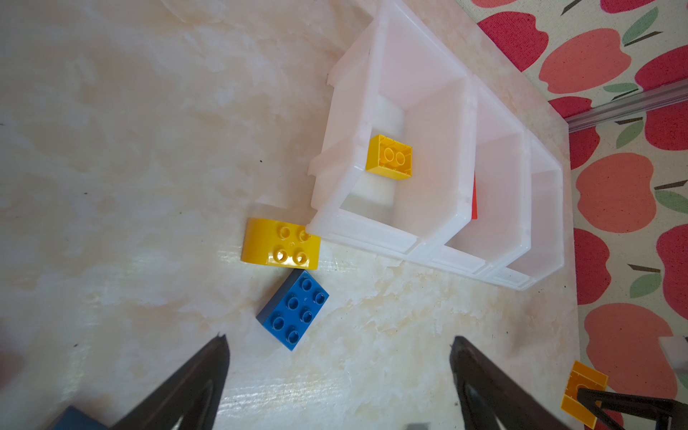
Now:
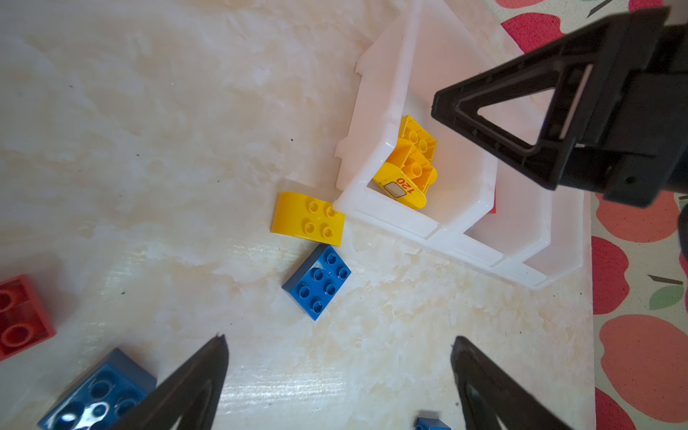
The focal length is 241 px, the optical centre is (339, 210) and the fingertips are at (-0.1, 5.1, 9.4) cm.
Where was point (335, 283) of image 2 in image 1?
[311, 309]
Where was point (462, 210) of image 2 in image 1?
[440, 224]
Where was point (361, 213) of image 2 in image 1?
[335, 235]
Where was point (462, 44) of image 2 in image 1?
[432, 55]
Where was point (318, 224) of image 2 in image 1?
[291, 250]
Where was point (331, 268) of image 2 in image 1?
[307, 294]
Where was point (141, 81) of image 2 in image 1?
[86, 112]
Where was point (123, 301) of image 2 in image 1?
[75, 354]
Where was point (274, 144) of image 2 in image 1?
[241, 167]
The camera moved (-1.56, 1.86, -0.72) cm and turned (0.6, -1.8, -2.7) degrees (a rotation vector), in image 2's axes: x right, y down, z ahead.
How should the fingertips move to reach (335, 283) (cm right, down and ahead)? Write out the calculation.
Match in image 1: (311, 309)
Lens distortion: small
Without the rotation = (311, 309) rotated by (-0.6, 1.8, 2.7) degrees = (314, 310)
Disparity in y = 310 − 283 = 27 px
Pixels from centre = 310 − 210 = 100 px
Depth = (focal length × move down − pixels from centre × move ahead) / disparity = (241 × 1.86 − 100 × (-0.72)) / 27 = (448.26 − (-72)) / 27 = 520.26 / 27 = 19.3 cm
Right of the camera ≈ -0.3 cm
Down from the camera ≈ 5.5 cm
Offset = (right, down, depth) − fingertips = (-0.3, 5.5, 19.3) − (-0.1, 5.1, 9.4) = (-0.2, 0.4, 9.9) cm
Is that point where the fingertips would close? no
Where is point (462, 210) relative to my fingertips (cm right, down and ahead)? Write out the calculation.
Match in image 1: (440, 224)
Lens distortion: small
Without the rotation = (440, 224) rotated by (-0.6, 1.8, 2.7) degrees = (448, 232)
Disparity in y = 232 − 210 = 22 px
Pixels from centre = 232 − 210 = 22 px
Depth = (focal length × move down − pixels from centre × move ahead) / disparity = (241 × 1.86 − 22 × (-0.72)) / 22 = (448.26 − (-15.84)) / 22 = 464.1 / 22 = 21.1 cm
Right of the camera = (x − centre x) × depth / focal length = (462 − 339) × 21.1 / 241 = 10.8 cm
Down from the camera = (y − centre y) × depth / focal length = (210 − 210) × 21.1 / 241 = 0.0 cm
Offset = (right, down, depth) − fingertips = (10.8, 0.0, 21.1) − (-0.1, 5.1, 9.4) = (10.9, -5.1, 11.7) cm
Is that point where the fingertips would close? no
